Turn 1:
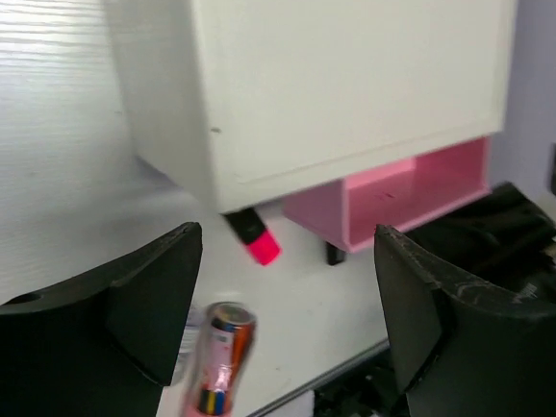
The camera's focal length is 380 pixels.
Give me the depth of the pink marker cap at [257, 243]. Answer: 35.7 centimetres
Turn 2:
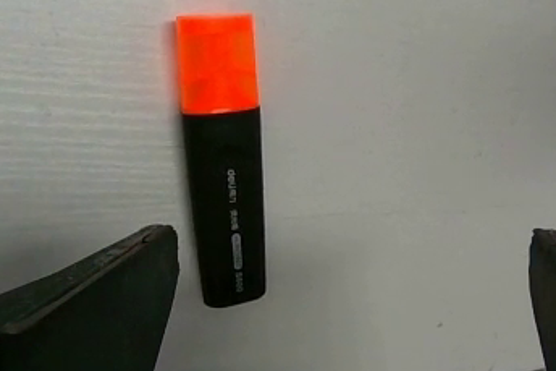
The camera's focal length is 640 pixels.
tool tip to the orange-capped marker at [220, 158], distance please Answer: 8.6 centimetres
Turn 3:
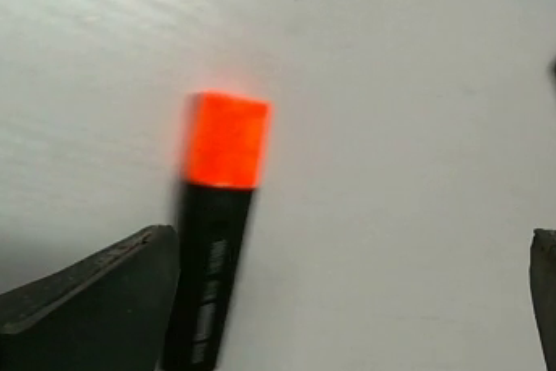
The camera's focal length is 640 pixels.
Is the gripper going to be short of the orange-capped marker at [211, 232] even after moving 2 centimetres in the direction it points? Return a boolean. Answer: true
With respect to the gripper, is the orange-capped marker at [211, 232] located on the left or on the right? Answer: left
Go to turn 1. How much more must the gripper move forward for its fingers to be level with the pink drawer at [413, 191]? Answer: 11.0 centimetres
